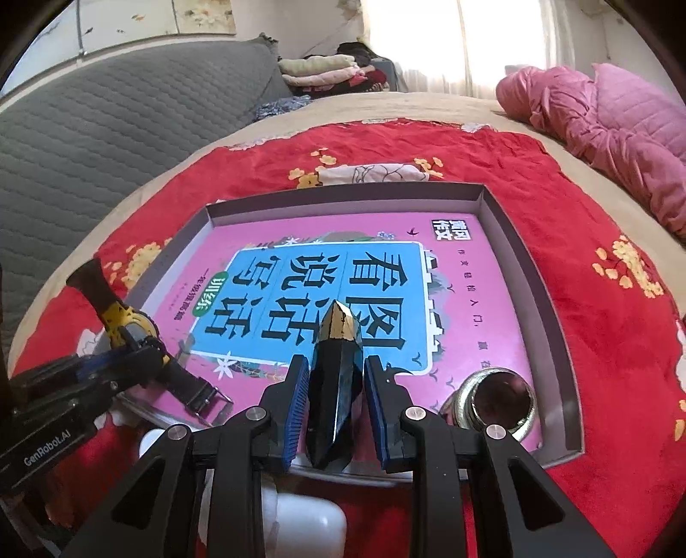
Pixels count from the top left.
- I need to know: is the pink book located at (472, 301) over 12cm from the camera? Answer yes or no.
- Yes.
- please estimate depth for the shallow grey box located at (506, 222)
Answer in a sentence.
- The range from the camera to the shallow grey box located at (506, 222) is 16.5cm.
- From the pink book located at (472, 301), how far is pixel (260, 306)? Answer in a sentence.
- The estimated distance from pixel (260, 306) to the pink book located at (472, 301) is 14.3cm.
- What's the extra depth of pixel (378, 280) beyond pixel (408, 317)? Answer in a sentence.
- Pixel (378, 280) is farther from the camera than pixel (408, 317) by 2.5cm.
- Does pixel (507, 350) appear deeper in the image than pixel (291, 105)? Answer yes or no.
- No.
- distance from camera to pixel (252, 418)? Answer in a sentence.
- The estimated depth of pixel (252, 418) from the camera is 7.6cm.
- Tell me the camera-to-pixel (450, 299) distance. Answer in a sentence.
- Relative to the camera, pixel (450, 299) sits at a depth of 15.9cm.
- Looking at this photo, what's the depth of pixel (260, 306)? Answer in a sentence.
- In camera coordinates, pixel (260, 306) has a depth of 18.1cm.
